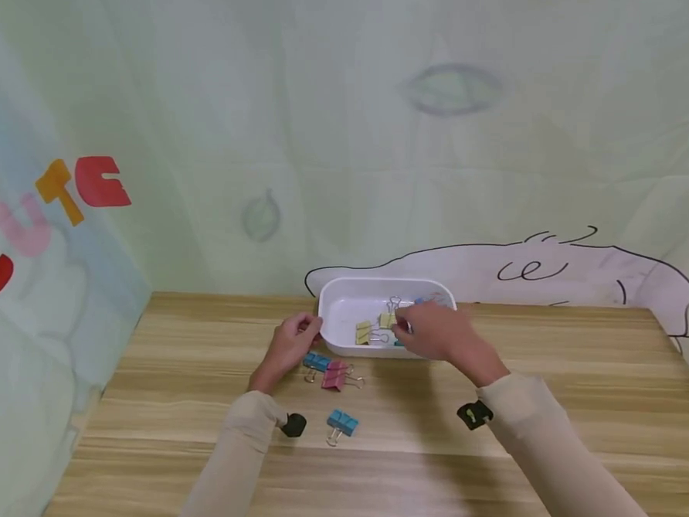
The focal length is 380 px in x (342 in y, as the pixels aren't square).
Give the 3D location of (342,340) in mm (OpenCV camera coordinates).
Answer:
(-5, 169, 704)

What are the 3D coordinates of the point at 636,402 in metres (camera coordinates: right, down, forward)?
(0.457, 0.251, 0.629)

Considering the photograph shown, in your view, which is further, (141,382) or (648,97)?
(141,382)

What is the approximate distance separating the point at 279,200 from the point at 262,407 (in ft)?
1.070

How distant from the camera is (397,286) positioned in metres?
0.723

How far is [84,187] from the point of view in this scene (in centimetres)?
52.4

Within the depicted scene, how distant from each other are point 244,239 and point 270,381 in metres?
0.259

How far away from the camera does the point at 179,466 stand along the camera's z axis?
0.529m

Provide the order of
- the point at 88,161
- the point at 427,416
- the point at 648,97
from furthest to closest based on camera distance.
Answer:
the point at 427,416
the point at 88,161
the point at 648,97

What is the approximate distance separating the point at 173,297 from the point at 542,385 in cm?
64.4

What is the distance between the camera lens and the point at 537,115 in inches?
19.03

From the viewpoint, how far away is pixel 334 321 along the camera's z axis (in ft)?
2.325

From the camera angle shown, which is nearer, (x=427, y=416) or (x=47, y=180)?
(x=47, y=180)

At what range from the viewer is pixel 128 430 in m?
0.564

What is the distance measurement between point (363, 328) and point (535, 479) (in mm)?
350

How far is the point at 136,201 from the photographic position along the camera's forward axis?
1.870 feet

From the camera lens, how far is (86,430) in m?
0.557

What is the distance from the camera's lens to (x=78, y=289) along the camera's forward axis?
529 millimetres

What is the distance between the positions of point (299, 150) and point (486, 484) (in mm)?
571

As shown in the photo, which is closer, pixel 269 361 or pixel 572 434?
pixel 572 434

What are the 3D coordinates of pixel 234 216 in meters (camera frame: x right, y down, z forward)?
(-0.176, -0.074, 0.591)

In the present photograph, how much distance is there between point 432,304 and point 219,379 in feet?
1.242

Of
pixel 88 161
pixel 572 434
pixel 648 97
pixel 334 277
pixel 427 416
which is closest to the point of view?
pixel 572 434
